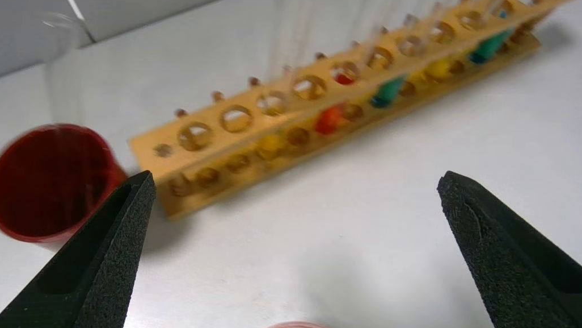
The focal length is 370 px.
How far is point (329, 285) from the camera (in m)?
0.297
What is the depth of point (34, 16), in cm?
32.9
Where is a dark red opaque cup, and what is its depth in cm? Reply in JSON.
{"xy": [50, 183], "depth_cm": 27.5}
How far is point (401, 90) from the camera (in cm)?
35.3
